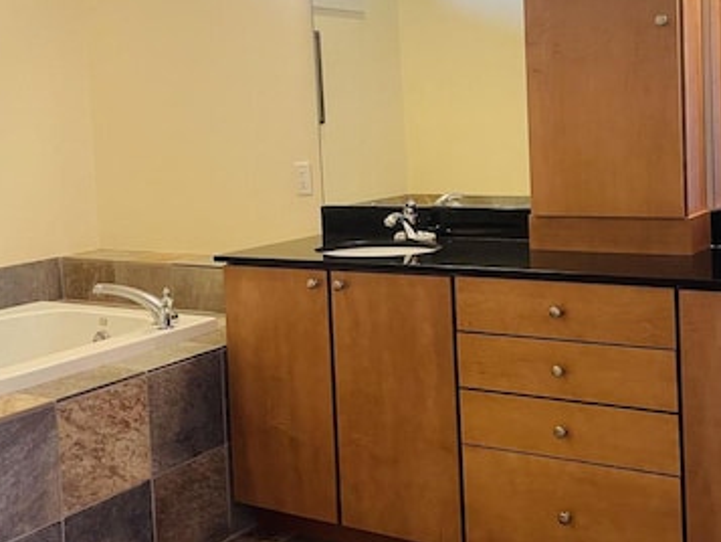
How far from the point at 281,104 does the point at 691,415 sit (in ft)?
6.11

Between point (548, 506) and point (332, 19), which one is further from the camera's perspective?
point (332, 19)

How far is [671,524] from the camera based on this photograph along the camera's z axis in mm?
2283

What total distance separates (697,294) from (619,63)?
0.70m

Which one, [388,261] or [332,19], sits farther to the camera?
[332,19]

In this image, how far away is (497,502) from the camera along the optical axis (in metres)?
2.55

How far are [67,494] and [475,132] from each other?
1.53m

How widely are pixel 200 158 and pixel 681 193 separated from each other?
6.26 ft

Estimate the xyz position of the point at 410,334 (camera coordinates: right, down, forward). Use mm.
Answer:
(135, 166, 2629)

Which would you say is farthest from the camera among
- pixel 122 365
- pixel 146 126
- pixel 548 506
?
pixel 146 126

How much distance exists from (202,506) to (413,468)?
2.33 ft

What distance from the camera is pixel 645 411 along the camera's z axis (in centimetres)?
228

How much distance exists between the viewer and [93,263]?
153 inches

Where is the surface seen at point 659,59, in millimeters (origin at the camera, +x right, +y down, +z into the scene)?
(766, -540, 2463)

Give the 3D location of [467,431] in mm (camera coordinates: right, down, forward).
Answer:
(276, 410, 2569)

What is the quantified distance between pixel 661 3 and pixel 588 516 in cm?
129

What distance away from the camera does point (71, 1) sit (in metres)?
3.94

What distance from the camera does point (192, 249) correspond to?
152 inches

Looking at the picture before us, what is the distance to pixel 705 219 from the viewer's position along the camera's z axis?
2.60 metres

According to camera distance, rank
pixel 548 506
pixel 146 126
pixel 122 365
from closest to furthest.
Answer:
1. pixel 548 506
2. pixel 122 365
3. pixel 146 126

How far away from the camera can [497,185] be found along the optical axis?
2.98 metres

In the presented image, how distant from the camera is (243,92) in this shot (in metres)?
3.58
